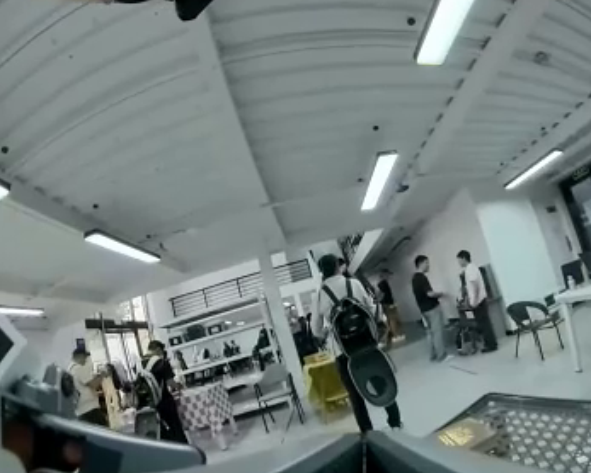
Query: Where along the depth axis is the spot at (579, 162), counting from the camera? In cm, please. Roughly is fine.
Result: 285 centimeters
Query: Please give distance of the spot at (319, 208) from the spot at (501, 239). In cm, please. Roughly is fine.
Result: 308 centimeters
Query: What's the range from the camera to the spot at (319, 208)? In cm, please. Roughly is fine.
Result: 401 centimeters
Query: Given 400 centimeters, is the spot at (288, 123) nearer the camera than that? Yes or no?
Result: yes
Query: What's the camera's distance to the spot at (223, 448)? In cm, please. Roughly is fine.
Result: 241 centimeters
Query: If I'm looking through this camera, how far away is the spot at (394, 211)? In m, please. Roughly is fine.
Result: 4.30 meters
